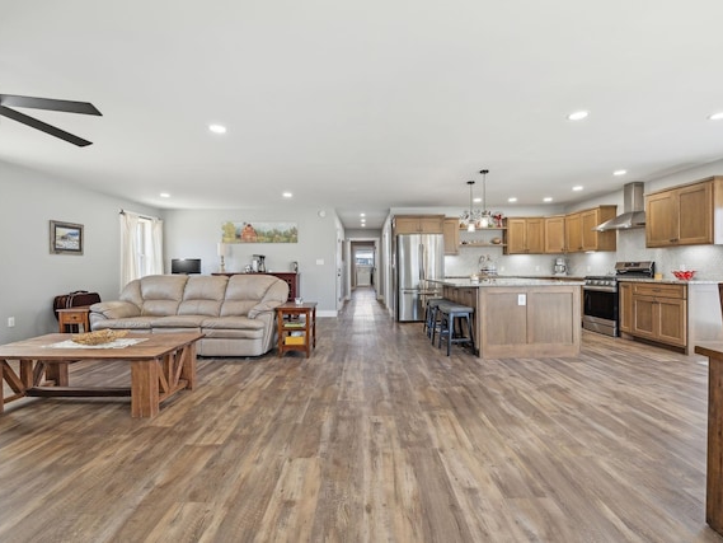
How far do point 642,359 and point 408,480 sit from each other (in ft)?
12.5

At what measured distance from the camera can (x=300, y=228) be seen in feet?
26.5

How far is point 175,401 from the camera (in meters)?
2.95

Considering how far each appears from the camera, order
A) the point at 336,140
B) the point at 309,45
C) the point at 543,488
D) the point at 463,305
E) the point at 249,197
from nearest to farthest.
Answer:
1. the point at 543,488
2. the point at 309,45
3. the point at 336,140
4. the point at 463,305
5. the point at 249,197

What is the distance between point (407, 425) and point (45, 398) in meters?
3.00

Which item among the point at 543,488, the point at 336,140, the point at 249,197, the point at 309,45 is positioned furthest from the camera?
the point at 249,197

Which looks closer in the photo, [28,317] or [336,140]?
[336,140]

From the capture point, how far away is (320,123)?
3.25 meters

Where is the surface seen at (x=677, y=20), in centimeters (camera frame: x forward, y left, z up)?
(187, -168, 133)

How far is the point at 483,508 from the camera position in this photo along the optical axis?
1.59 meters

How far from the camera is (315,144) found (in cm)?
378

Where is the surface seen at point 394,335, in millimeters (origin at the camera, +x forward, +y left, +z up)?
(5781, -536, -1025)

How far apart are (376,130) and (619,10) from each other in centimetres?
198

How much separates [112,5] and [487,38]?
6.42 feet

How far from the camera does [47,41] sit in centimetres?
209

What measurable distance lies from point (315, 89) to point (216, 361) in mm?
3195

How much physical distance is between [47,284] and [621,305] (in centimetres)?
836

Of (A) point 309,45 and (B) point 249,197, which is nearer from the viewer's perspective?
(A) point 309,45

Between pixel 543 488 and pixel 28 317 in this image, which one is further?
pixel 28 317

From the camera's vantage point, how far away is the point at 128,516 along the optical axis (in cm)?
156

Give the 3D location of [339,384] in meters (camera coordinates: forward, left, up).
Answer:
(3.34, 0.20, -1.05)

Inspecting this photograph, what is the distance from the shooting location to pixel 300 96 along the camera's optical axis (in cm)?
272

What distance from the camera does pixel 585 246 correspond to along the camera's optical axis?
21.4 feet
